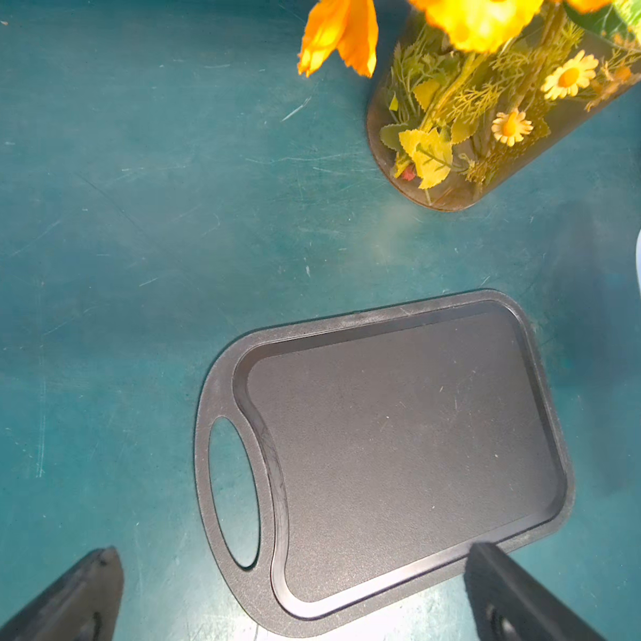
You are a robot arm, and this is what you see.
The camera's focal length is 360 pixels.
**In gripper-forward terms, how far away is the black cutting board seen at (389, 410) from the tips?
a: 24.0cm
b: 34.6cm
c: 49.7cm
d: 16.7cm**
d

**How far is the black cutting board seen at (389, 410) laterally from where the fingertips are?
a: 7.3cm left
b: 7.3cm right**
b

